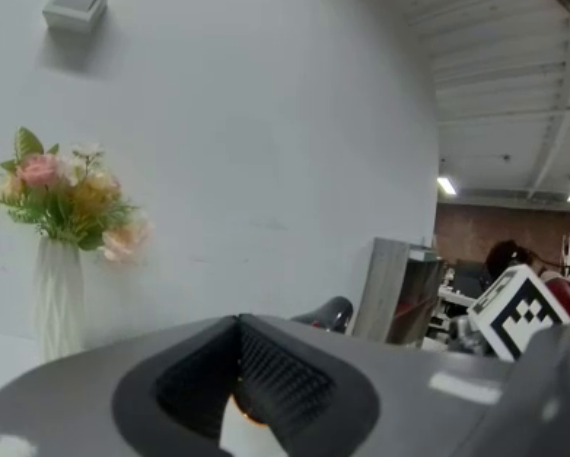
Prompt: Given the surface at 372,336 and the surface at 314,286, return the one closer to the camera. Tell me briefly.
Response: Should be the surface at 314,286.

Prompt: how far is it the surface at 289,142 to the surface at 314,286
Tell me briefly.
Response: Close to 39.4 cm.

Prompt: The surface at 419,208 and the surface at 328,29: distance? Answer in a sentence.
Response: I get 97.2 cm.

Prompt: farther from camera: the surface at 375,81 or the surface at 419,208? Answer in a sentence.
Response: My answer is the surface at 419,208.

